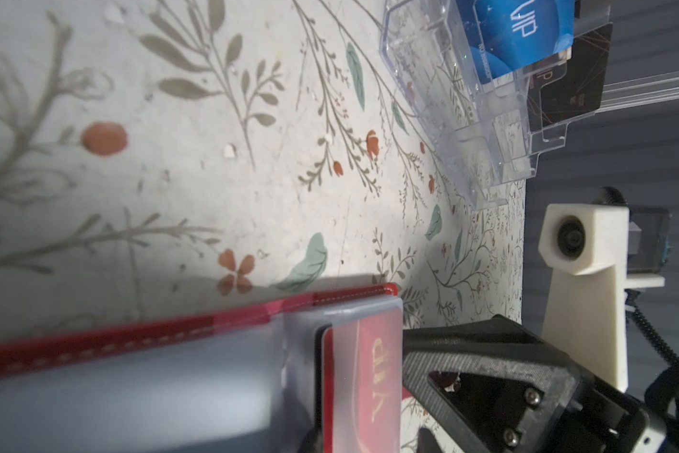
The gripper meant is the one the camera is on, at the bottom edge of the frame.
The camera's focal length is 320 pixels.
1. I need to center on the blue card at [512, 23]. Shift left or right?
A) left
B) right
B) right
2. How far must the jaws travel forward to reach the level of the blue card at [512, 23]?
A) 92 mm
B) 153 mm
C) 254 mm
B) 153 mm
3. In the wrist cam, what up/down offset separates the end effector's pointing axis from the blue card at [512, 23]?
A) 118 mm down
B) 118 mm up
B) 118 mm up
